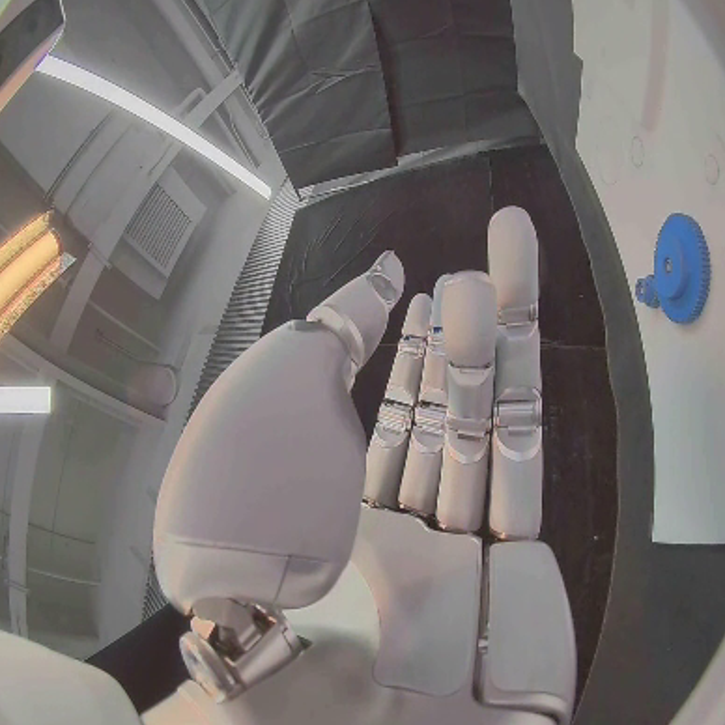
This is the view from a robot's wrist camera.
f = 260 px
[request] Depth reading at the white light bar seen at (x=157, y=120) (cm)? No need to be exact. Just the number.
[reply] 88
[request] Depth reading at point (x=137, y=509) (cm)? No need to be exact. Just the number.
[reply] 113
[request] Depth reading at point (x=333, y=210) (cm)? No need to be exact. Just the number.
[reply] 122
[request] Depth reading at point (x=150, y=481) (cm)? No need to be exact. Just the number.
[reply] 121
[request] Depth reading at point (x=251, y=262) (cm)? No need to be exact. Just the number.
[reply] 142
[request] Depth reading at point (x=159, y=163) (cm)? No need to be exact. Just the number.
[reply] 117
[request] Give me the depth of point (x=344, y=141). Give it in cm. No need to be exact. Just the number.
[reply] 106
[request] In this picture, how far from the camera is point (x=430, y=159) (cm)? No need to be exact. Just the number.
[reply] 104
